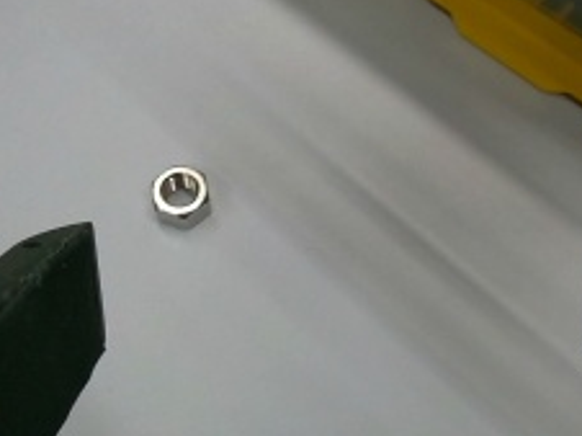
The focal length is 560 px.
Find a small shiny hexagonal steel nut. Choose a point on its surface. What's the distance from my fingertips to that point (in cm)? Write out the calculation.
Where the fingertips would meet: pixel (339, 244), depth ~ 11.2 cm
Small shiny hexagonal steel nut: pixel (181, 189), depth ~ 22.2 cm
Forward = object depth - fingertip depth = 22.2 - 11.2 = 11.0 cm
Right of the fingertips ~ -5.4 cm
Down from the fingertips ~ -1.5 cm
Distance = sqrt(forward**2 + right**2 + down**2) = sqrt(11.0**2 + (-5.4)**2 + (-1.5)**2) = 12.3 cm
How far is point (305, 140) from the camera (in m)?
0.23
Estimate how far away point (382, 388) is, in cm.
19.4
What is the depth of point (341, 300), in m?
0.21
